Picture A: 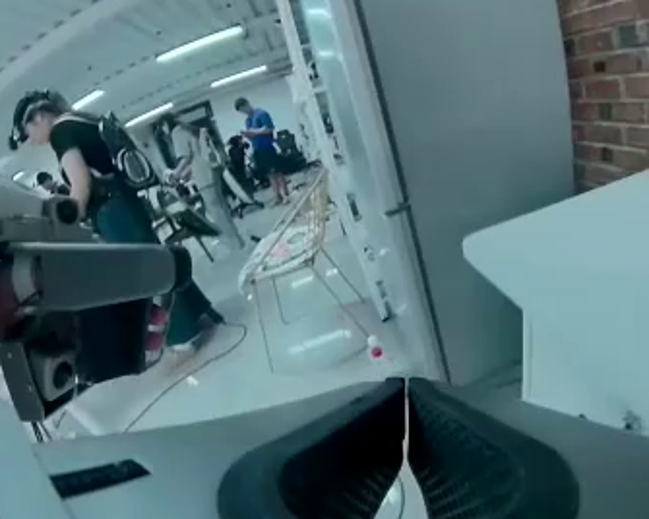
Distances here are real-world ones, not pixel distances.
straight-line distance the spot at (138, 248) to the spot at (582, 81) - 35.6 inches
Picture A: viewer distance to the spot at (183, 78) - 131.5 inches
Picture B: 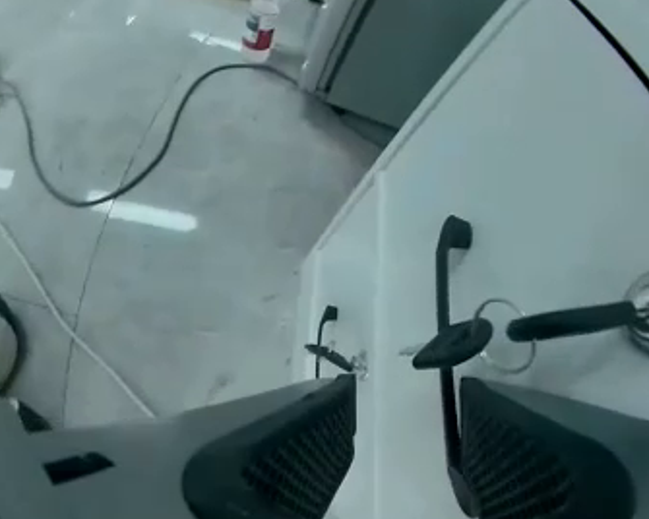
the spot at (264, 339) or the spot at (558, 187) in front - The spot at (558, 187)
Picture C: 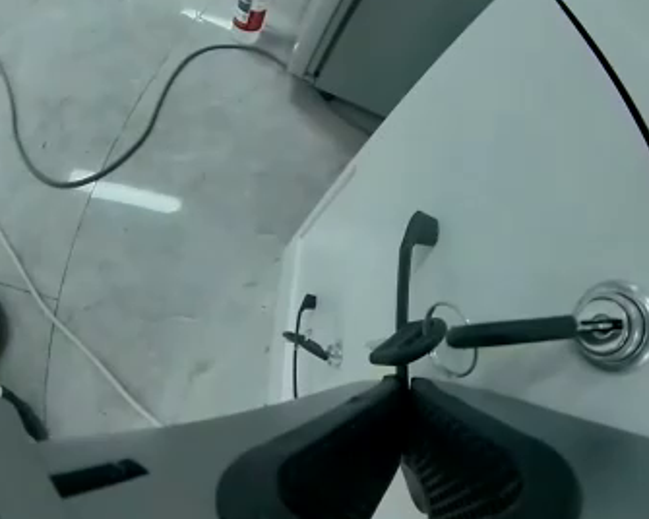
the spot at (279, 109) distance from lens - 21.9 inches
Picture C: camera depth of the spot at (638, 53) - 1.5 inches
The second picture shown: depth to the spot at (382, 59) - 18.2 inches
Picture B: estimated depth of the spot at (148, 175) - 17.9 inches
